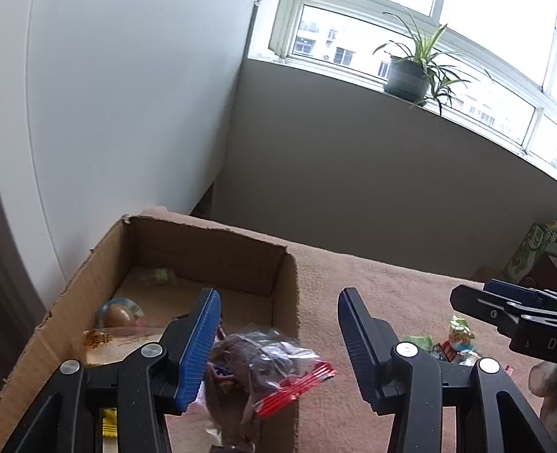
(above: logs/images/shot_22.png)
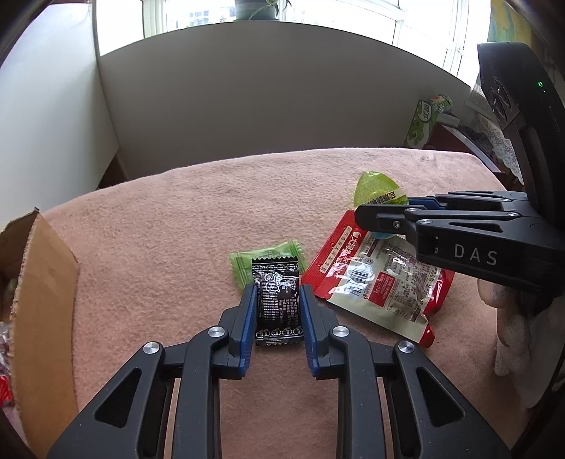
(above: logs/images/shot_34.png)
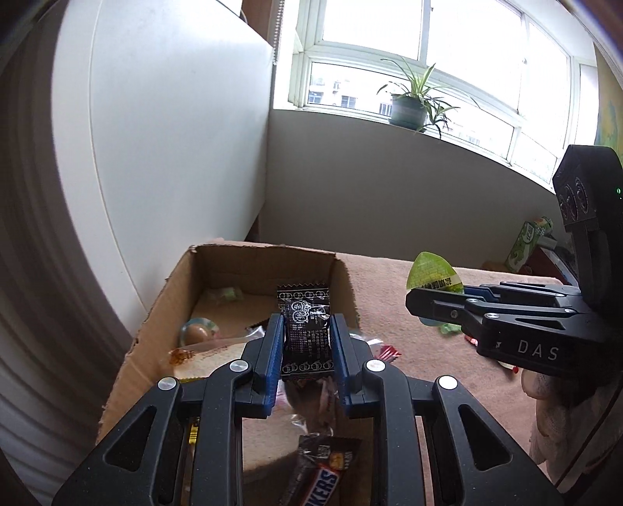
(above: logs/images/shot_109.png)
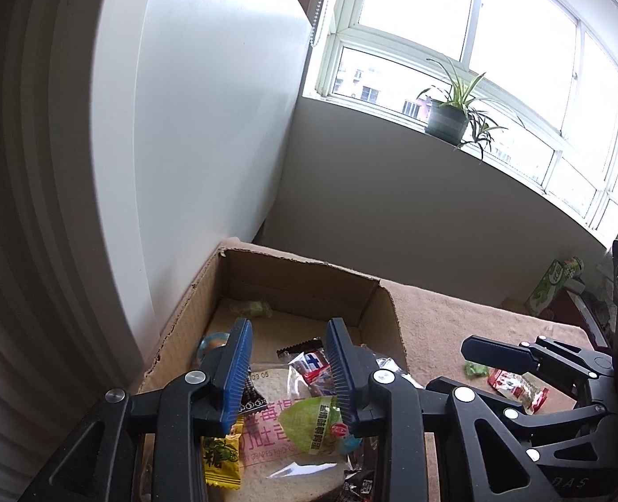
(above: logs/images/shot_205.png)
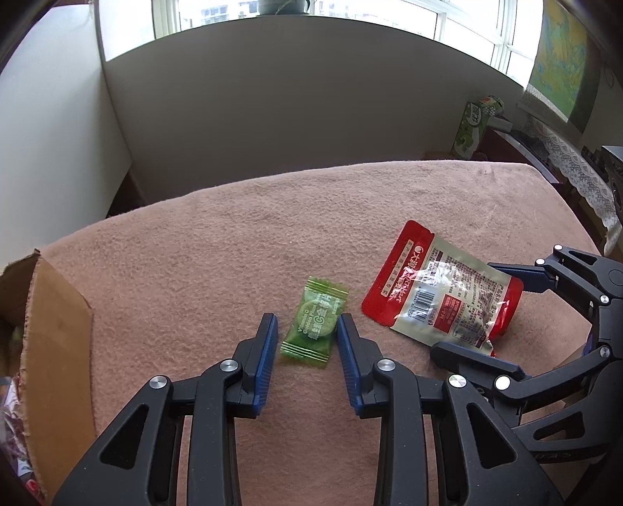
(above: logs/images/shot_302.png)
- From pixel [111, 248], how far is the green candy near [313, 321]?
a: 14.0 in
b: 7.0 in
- b
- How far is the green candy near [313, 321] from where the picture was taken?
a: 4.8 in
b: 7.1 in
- a
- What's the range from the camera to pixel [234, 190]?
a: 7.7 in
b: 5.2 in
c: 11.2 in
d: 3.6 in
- a
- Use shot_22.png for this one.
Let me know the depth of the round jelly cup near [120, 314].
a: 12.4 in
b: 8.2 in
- b
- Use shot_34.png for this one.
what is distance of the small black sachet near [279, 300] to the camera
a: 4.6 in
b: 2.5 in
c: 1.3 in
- a
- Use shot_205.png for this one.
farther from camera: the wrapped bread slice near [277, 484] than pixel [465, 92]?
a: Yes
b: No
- b
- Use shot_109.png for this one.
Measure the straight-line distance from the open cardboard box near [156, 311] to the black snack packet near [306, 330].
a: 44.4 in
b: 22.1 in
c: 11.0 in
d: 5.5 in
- d
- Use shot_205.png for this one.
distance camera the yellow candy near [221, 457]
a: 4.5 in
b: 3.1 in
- a
